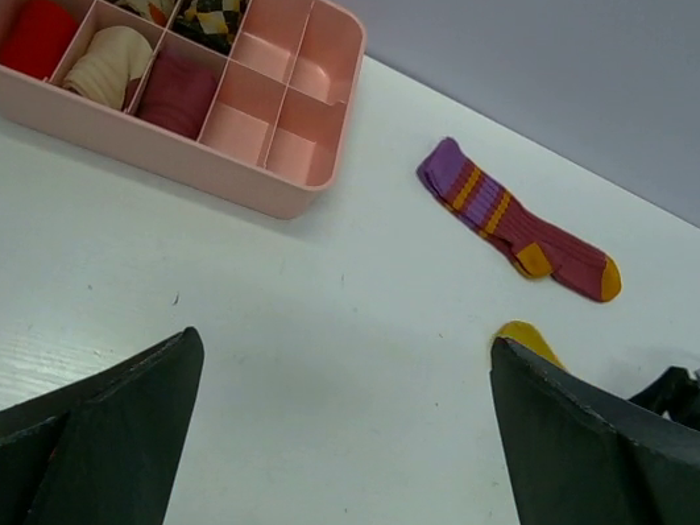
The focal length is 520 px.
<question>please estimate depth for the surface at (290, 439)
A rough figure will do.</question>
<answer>Around 0.46 metres.</answer>
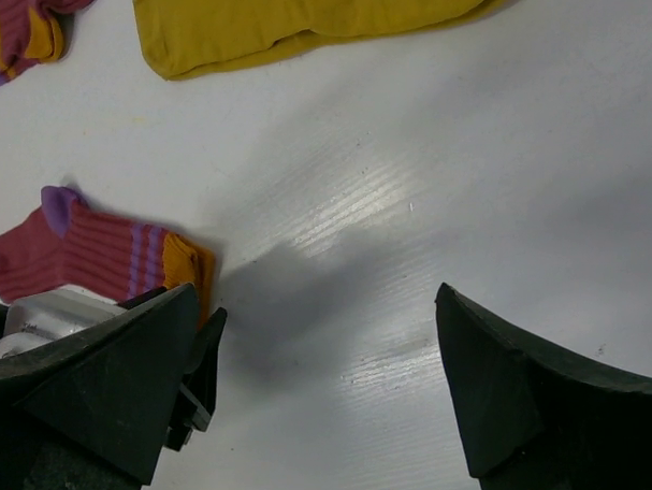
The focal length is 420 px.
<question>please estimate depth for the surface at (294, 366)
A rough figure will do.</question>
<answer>Around 0.31 metres.</answer>
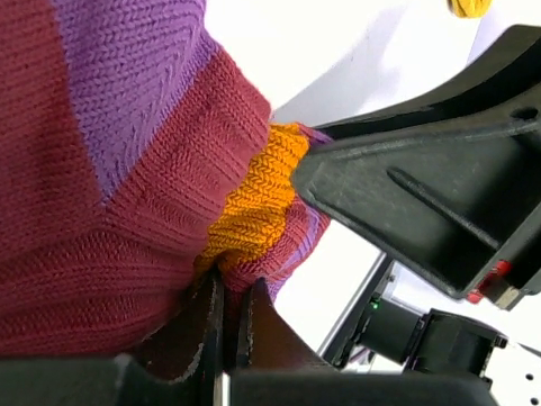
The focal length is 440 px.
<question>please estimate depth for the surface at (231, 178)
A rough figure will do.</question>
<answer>Around 0.12 metres.</answer>
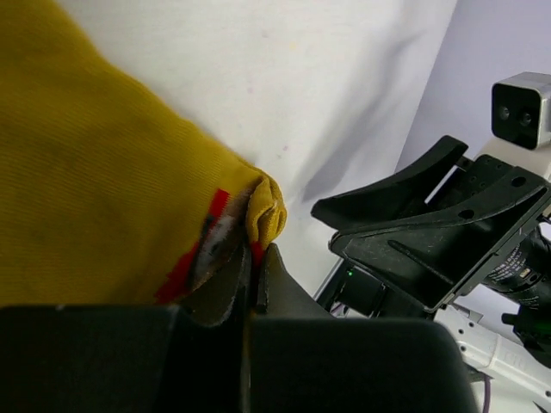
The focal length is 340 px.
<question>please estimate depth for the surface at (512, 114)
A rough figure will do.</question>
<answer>Around 0.22 metres.</answer>
